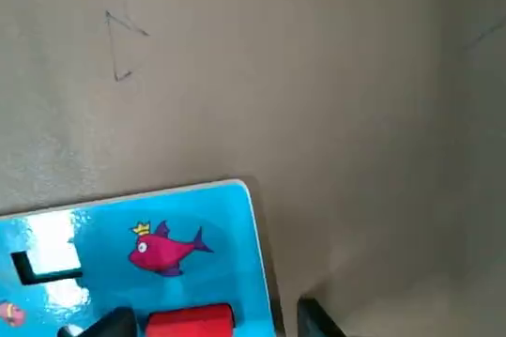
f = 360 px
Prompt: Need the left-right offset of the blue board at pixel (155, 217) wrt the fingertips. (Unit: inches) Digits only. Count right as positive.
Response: -1

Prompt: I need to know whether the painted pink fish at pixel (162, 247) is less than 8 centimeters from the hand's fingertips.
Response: yep

